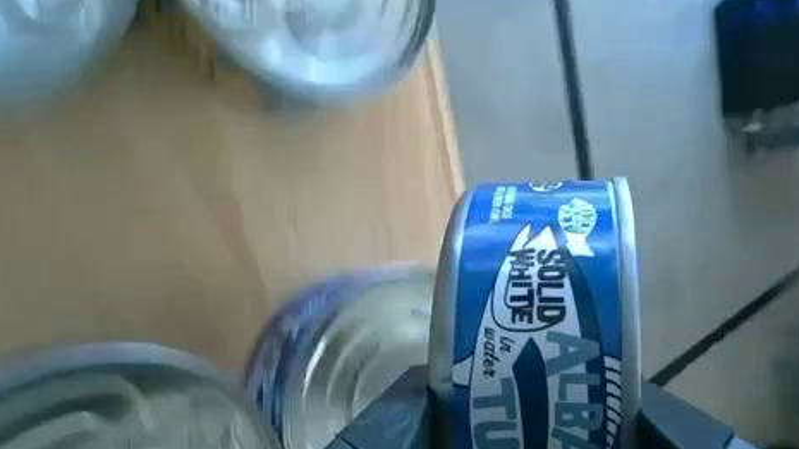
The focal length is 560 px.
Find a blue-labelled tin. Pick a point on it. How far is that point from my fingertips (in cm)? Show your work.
Where the fingertips would meet: pixel (528, 391), depth: about 10.9 cm
Blue-labelled tin: pixel (536, 372), depth: about 8.4 cm
Forward = object depth - fingertip depth = 8.4 - 10.9 = -2.5 cm
Right of the fingertips: about -0.1 cm
Down from the fingertips: about -0.7 cm
Distance = sqrt(forward^2 + right^2 + down^2) = sqrt((-2.5)^2 + (-0.1)^2 + (-0.7)^2) = 2.6 cm
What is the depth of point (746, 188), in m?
2.572
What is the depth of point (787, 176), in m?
2.908
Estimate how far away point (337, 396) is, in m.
0.163
